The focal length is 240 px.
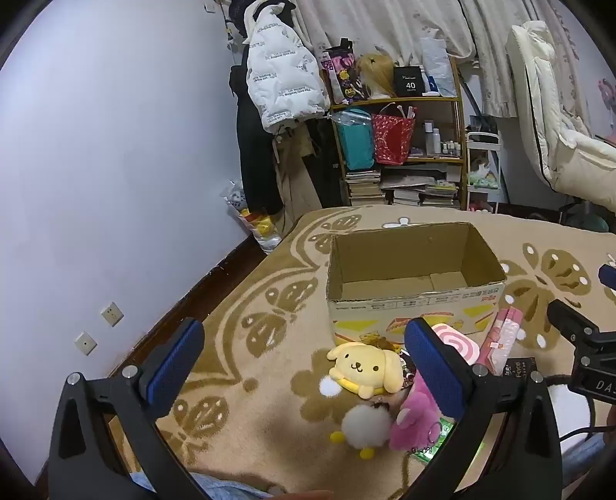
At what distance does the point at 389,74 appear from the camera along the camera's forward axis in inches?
35.25

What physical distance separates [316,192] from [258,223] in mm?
374

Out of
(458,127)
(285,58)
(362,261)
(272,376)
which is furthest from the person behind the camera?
(458,127)

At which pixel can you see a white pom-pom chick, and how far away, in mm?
(366, 425), 200 mm

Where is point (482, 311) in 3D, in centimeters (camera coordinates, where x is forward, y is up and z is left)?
(25.2, -8.4, -24.6)

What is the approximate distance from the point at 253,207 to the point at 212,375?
1.024 m

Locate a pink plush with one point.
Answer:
(414, 419)

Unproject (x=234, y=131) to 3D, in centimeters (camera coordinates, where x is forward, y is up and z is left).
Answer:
(127.5, 72.9, 43.1)

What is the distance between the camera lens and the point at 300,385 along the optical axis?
0.298 metres

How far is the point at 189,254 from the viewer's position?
3.820ft

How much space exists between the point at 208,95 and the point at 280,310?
4.281 ft

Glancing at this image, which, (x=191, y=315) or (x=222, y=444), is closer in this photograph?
(x=222, y=444)

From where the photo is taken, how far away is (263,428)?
245 millimetres

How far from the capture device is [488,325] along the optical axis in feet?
0.930

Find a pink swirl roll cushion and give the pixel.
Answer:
(458, 342)

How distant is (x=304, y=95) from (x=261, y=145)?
0.358 m

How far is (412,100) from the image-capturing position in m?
0.901

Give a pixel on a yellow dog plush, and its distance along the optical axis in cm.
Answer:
(366,369), 25.2 cm

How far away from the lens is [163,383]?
0.061 m

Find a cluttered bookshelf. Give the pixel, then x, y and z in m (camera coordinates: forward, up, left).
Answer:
[400, 146], at (1.011, 0.508, -0.468)

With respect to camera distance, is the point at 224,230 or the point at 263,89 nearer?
the point at 263,89

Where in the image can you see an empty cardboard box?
(416, 292)

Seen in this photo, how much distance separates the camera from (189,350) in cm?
8.3
